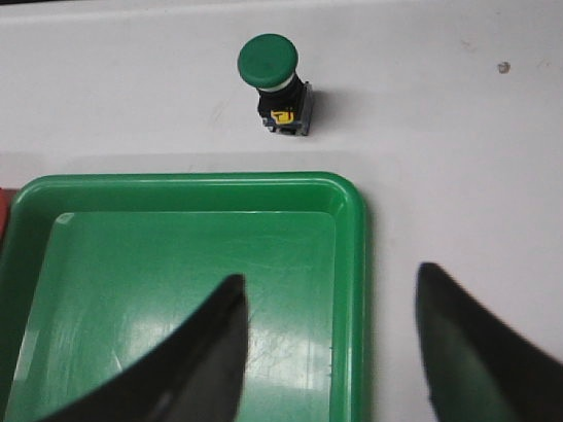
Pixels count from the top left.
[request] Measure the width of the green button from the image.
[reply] Around 1.5 inches.
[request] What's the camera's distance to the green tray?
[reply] Around 14.1 inches.
